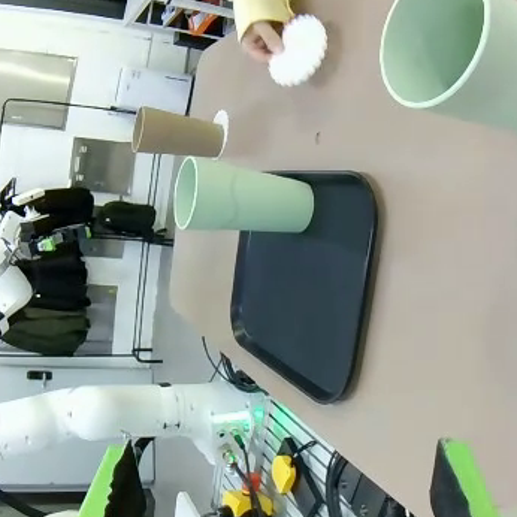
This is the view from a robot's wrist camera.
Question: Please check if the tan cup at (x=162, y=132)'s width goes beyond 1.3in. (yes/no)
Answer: Yes

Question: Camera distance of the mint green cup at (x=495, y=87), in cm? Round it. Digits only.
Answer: 24

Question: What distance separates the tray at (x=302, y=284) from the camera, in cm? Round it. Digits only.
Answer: 68

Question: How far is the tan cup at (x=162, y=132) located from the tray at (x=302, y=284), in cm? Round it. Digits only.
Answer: 43

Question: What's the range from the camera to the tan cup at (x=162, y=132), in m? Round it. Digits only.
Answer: 0.91

